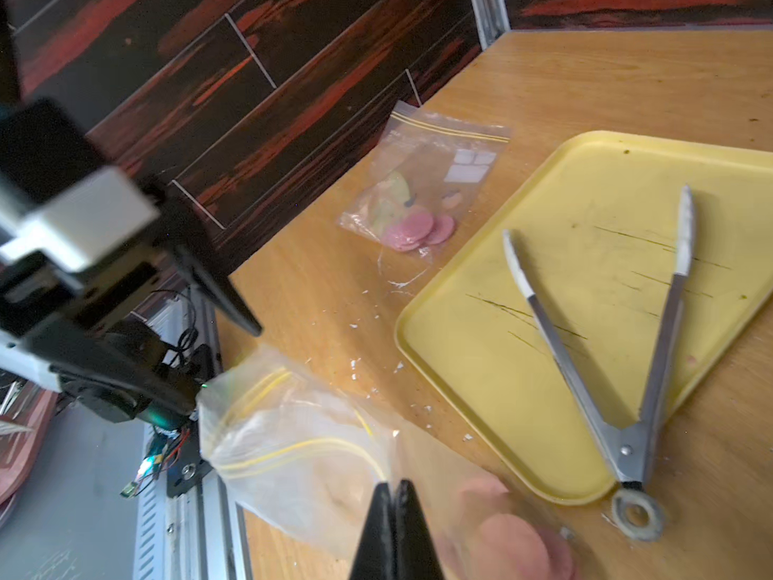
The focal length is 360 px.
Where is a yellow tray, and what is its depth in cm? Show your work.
Position in the image: (590, 213)
Endpoints: (518, 190), (718, 357)
Apparent size = sqrt((718 - 518)^2 + (357 - 190)^2) = 261 px
True size: about 22.7 cm
Depth = focal length * true size / apparent size = 360 * 22.7 / 261 = 31.3 cm
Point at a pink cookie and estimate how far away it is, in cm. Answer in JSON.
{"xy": [442, 231], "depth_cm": 42.6}
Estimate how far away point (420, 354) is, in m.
0.343
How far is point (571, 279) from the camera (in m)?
0.309
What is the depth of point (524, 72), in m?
0.546
